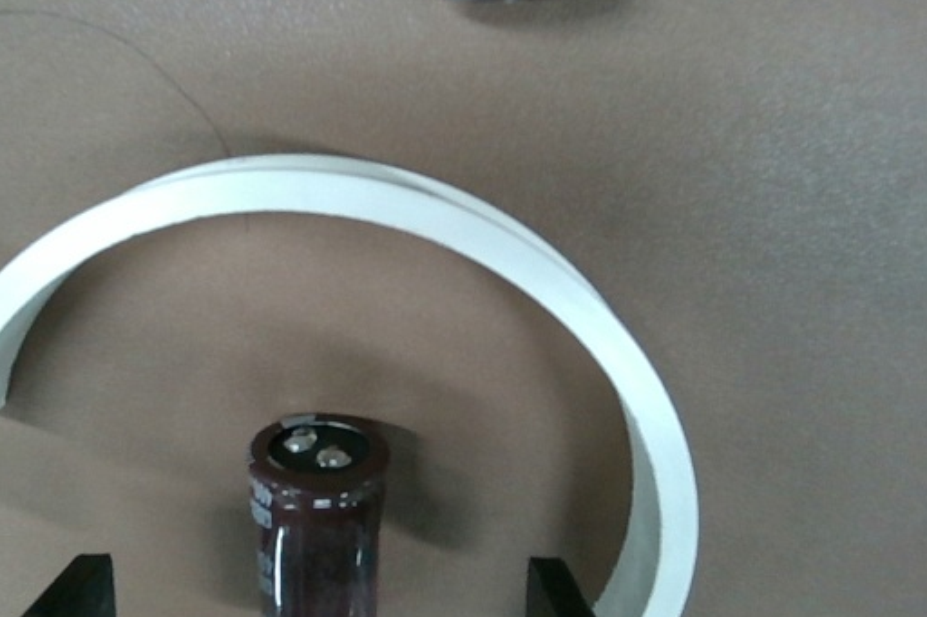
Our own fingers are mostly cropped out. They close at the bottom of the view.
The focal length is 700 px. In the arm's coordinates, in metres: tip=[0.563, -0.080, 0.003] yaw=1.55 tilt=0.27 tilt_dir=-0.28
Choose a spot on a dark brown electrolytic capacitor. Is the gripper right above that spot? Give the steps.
Dark brown electrolytic capacitor: pixel (317, 567)
Where the gripper would land: (320, 595)
Offset right in the image ≈ 0.003 m
Offset up in the image ≈ 0.020 m
Image right, in the arm's axes = (cos(yaw), sin(yaw)) = (cos(1.55), sin(1.55)) = (0.021, 1.000)
Image up, in the arm's axes = (-sin(yaw), cos(yaw)) = (-1.000, 0.021)
Move = offset right * image right + offset up * image up = 0.003 * (0.021, 1.000) + 0.020 * (-1.000, 0.021) = (-0.020, 0.003) m
Target = tip + move = (0.563, -0.080) + (-0.020, 0.003) = (0.543, -0.077) m
Length of the move = sqrt((-0.020)^2 + 0.003^2) = 0.02022 m
Lined up (within 0.02 m)? 0.02022 >= 0.02, so no
